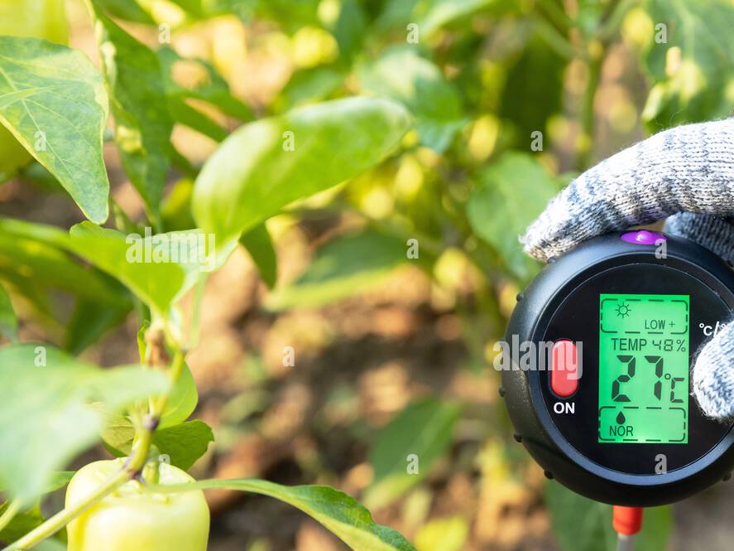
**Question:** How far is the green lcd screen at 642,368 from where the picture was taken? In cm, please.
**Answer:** 36.2 centimetres

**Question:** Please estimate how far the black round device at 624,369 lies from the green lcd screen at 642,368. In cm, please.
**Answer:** 0.5 centimetres

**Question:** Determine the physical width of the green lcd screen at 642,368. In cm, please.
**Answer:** 2.2 centimetres

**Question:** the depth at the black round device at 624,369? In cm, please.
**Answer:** 36.2 centimetres

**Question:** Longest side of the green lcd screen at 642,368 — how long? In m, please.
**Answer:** 0.037 metres

